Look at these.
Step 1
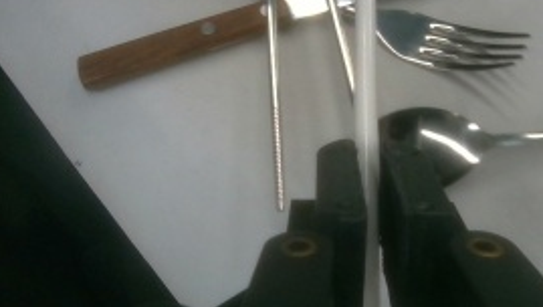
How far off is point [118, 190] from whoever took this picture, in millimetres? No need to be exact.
about 201 millimeters

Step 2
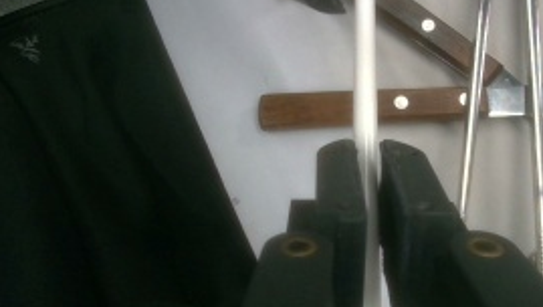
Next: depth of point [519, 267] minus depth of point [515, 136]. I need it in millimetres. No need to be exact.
about -120 millimeters

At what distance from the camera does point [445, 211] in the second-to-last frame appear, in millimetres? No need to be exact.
about 71 millimeters

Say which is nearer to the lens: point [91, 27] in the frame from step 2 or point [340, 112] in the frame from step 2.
point [340, 112] in the frame from step 2

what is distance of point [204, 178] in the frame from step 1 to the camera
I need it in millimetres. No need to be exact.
about 195 millimeters

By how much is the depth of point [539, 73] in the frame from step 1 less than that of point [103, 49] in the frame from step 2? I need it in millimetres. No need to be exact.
142 millimeters

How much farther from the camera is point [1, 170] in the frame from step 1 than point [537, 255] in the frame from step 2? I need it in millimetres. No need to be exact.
117 millimeters

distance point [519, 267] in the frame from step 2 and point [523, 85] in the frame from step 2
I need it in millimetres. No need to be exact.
about 147 millimeters

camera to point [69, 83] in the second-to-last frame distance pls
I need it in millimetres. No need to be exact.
about 216 millimeters

